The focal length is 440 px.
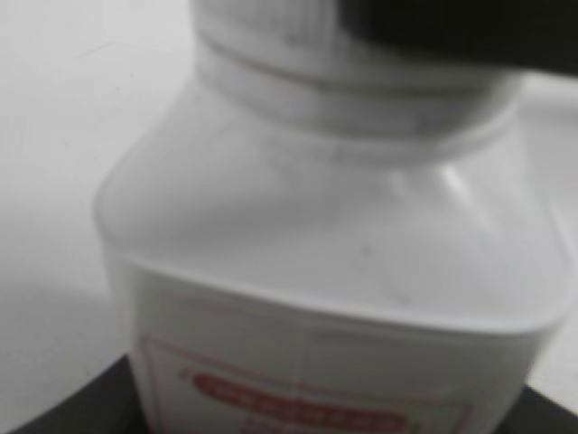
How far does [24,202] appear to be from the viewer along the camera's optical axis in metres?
0.165

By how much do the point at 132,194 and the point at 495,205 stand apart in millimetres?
145

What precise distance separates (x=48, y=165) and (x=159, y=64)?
0.105 metres

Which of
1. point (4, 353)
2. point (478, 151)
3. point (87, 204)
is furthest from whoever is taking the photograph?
point (478, 151)

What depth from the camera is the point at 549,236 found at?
0.168 metres

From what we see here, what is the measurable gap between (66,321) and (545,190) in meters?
0.190

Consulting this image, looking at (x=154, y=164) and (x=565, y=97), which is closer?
(x=154, y=164)

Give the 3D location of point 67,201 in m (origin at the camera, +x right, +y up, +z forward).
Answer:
(-0.083, 0.000, 0.167)

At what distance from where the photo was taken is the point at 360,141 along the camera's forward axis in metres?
0.210

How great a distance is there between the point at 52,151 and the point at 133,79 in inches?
2.91

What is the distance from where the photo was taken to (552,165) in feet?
0.683

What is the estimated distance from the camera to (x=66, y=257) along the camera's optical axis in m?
0.146

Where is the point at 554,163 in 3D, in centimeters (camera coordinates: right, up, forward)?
(12.4, 1.8, 21.0)

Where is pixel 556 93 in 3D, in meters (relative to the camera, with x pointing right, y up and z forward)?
(0.161, 0.065, 0.269)

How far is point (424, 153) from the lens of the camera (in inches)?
8.13

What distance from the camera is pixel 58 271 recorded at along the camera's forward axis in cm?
14.1

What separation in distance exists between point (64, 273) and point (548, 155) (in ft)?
0.700

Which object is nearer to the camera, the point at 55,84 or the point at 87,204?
the point at 87,204

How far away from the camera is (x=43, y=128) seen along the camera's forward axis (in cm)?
20.3

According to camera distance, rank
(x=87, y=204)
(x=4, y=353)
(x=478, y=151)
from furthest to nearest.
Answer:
1. (x=478, y=151)
2. (x=87, y=204)
3. (x=4, y=353)

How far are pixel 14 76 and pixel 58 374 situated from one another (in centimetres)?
18.8

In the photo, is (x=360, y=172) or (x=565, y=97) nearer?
(x=360, y=172)

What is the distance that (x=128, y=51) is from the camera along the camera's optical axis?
27.2 cm
